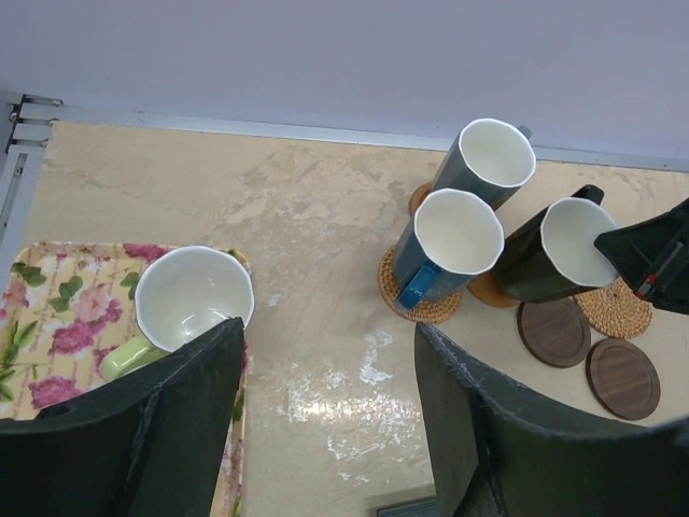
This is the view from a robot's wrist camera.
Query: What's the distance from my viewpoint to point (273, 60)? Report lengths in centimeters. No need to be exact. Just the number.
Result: 46
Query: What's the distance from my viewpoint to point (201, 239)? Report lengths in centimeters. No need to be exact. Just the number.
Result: 44
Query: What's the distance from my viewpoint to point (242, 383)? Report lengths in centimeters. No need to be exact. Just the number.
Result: 39
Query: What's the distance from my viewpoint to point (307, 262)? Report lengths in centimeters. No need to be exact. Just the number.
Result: 45
